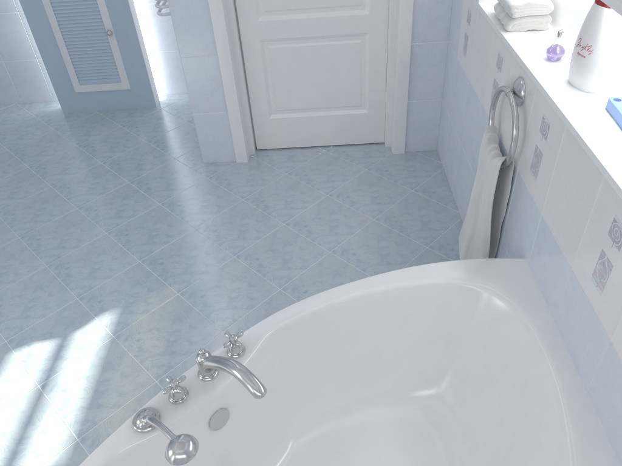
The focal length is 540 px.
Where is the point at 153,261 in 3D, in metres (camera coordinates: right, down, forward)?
(-0.77, 0.14, 2.66)

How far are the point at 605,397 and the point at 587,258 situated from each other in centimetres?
36

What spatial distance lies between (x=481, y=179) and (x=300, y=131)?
4.78ft

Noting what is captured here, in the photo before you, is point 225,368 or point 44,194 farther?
point 44,194

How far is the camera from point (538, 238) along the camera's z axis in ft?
5.75

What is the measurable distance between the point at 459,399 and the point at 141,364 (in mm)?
1241

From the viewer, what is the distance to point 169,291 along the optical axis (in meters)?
2.49

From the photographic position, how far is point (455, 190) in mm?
2849

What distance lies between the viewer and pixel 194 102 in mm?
3063

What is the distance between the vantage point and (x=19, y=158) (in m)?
3.51

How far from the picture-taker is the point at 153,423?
137 cm

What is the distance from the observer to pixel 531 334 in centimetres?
164

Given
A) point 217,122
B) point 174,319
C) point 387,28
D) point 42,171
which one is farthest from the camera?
point 42,171

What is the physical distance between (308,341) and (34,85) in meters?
3.40

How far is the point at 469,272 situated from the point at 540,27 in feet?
3.10

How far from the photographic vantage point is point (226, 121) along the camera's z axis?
314cm

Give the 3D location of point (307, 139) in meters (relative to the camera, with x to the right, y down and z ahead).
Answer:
(-0.02, -0.58, 3.35)

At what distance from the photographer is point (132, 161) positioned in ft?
11.1

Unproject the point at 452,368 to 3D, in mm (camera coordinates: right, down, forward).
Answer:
(497, 476, 1897)

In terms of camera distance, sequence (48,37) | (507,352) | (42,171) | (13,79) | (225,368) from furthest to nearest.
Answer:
(13,79), (48,37), (42,171), (507,352), (225,368)

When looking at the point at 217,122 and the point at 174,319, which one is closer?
the point at 174,319

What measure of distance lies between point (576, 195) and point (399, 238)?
1.25 meters

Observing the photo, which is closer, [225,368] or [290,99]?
[225,368]
